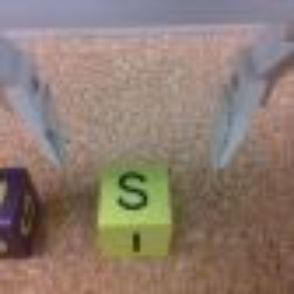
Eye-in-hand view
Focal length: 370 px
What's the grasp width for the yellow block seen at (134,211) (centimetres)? Roughly 3.2 cm
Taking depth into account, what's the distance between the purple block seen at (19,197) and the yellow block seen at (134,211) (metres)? Roughly 0.055 m
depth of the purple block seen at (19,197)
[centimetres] Roughly 17.5 cm
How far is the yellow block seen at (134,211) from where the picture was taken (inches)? Roughly 6.7 in
